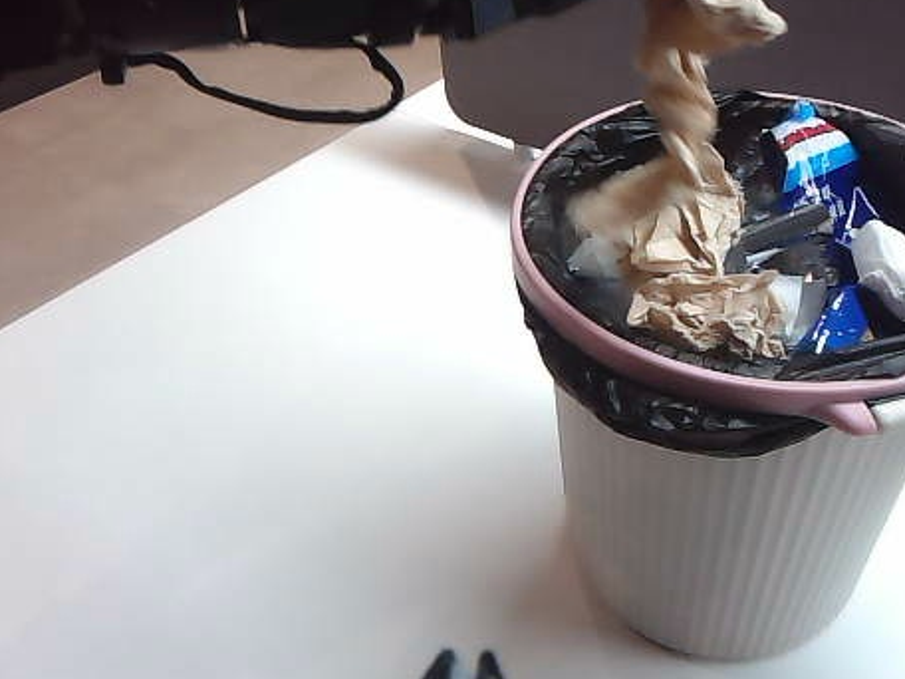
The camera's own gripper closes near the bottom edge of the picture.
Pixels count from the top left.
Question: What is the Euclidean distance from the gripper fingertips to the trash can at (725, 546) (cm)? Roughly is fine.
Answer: 37

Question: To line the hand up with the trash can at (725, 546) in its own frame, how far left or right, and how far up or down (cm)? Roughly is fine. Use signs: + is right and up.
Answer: [9, -25]

